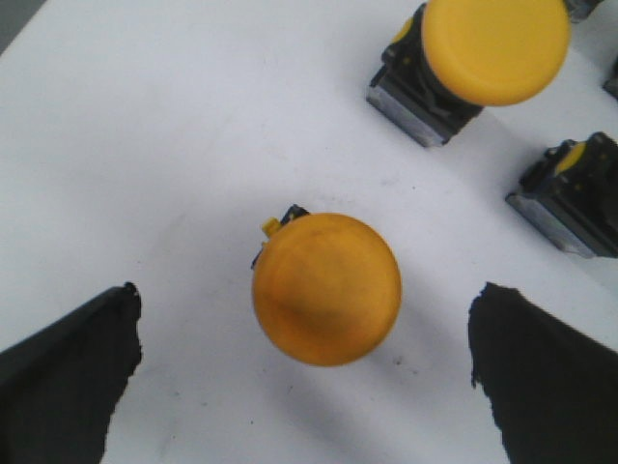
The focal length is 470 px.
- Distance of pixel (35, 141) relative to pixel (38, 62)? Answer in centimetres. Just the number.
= 3.1
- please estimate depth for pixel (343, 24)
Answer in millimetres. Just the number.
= 197
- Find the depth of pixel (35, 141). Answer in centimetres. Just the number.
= 18.9
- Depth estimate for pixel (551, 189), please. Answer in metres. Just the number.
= 0.167
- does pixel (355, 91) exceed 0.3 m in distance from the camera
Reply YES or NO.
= NO
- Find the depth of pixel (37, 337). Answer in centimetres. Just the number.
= 8.5
